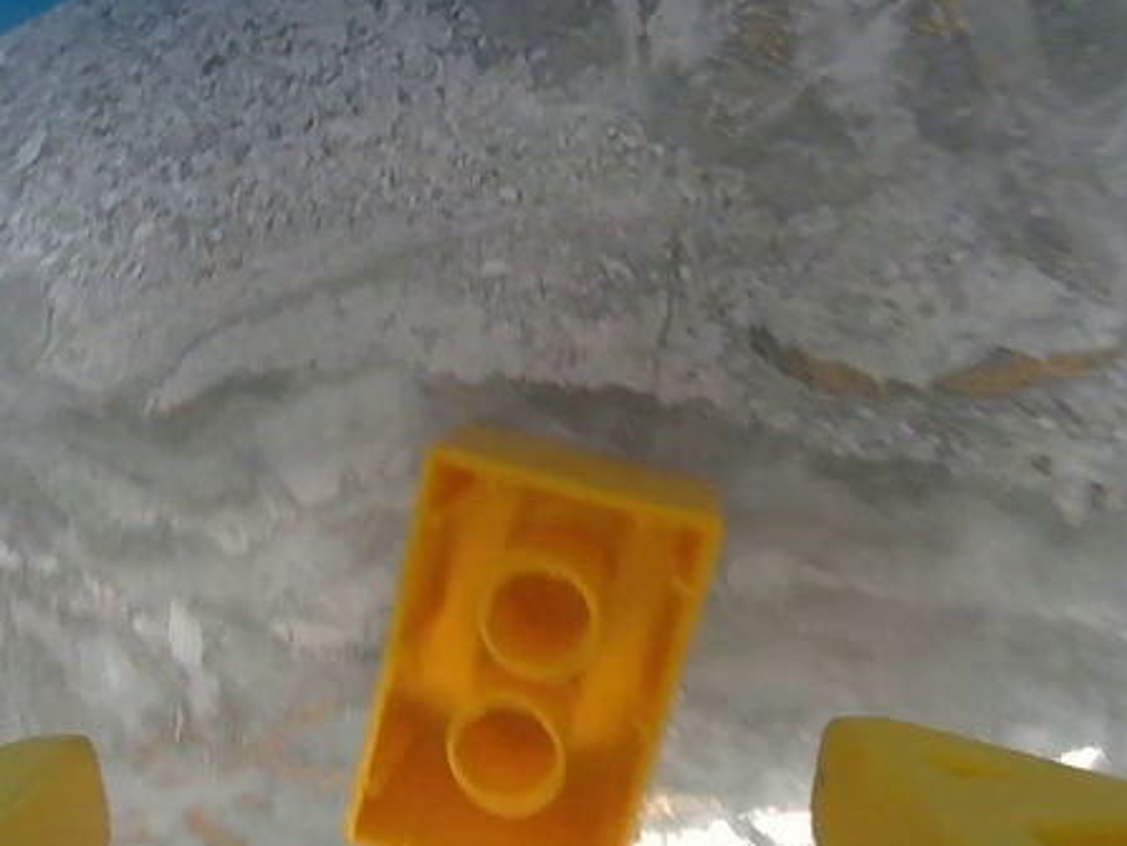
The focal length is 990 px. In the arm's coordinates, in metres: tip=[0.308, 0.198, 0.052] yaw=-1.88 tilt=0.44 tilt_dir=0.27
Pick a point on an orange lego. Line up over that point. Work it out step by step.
Orange lego: pixel (534, 678)
Where the gripper would land: (492, 713)
Offset right in the picture ≈ 0.004 m
Offset up in the picture ≈ 0.003 m
Picture right, in the arm's axes = (cos(yaw), sin(yaw)) = (cos(-1.88), sin(-1.88)) = (-0.304, -0.953)
Picture up, in the arm's axes = (-sin(yaw), cos(yaw)) = (0.953, -0.304)
Move = offset right × picture right + offset up × picture up = 0.004 × (-0.304, -0.953) + 0.003 × (0.953, -0.304) = (0.002, -0.005) m
Goal = tip + move = (0.308, 0.198) + (0.002, -0.005) = (0.310, 0.193) m
Length of the move = √(0.002² + (-0.005)²) = 0.005 m
Lined up to begin with (within 0.02 m)? 0.005 < 0.02, so yes
